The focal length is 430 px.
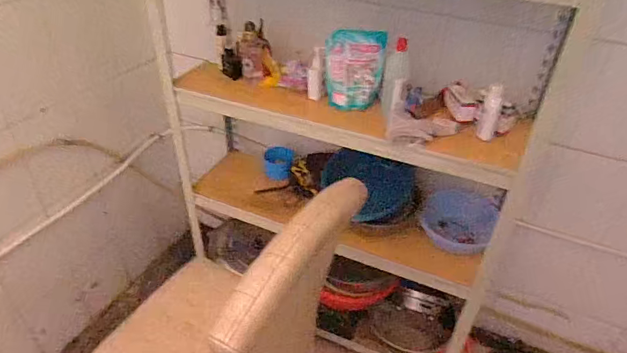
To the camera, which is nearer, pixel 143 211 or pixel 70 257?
pixel 70 257

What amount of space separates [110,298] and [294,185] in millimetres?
853

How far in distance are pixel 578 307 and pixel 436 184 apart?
76.1cm

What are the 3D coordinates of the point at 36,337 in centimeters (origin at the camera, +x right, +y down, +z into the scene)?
(-91.6, 53.1, 141.4)

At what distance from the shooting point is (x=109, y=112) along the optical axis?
4.827ft

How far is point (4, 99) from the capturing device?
1156 mm

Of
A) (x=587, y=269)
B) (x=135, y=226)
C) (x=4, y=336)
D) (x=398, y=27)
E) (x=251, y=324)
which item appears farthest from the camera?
(x=135, y=226)

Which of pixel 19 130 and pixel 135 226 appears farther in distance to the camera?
pixel 135 226

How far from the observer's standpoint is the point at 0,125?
1.169 metres

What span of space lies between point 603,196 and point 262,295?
1.167 metres

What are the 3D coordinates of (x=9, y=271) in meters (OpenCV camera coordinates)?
(-0.925, 0.290, 1.304)

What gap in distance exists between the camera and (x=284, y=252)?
0.684 meters

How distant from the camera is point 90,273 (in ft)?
5.111

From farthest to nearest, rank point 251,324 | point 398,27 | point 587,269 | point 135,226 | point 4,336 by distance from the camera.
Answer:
1. point 135,226
2. point 587,269
3. point 4,336
4. point 398,27
5. point 251,324

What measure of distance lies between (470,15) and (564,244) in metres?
0.871

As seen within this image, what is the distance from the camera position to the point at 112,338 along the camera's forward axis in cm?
110.8

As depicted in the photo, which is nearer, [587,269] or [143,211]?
[587,269]

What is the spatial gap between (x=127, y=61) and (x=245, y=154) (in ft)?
1.673

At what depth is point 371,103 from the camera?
1.103 m

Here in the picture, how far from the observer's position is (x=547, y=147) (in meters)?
1.354

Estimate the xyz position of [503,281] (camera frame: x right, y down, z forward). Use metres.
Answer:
(0.765, 0.423, 1.740)

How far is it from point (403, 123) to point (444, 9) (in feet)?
1.055

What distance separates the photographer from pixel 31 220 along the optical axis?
1.335 meters
